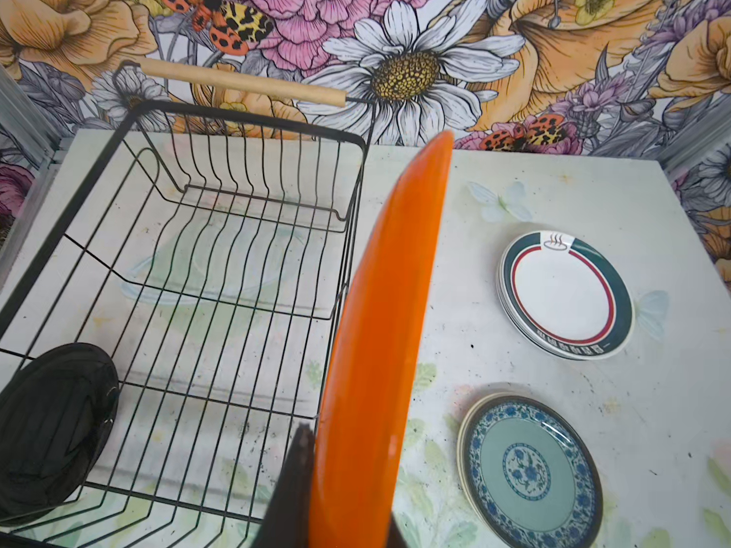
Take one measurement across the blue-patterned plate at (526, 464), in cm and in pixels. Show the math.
Actual size ≈ 14.9 cm
Edge pixels: (486, 522), (574, 432)
Apparent size = √((574 - 486)² + (522 - 432)²) = 126 px
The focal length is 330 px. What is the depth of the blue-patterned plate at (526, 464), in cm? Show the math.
Distance from the camera = focal length · actual size / apparent size = 330 · 14.9 / 126 = 39.0 cm
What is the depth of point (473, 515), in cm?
38.1
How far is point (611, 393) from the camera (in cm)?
44.7
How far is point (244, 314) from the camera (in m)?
0.469
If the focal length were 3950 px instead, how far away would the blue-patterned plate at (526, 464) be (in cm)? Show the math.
Distance from the camera = focal length · actual size / apparent size = 3950 · 14.9 / 126 = 467.1 cm
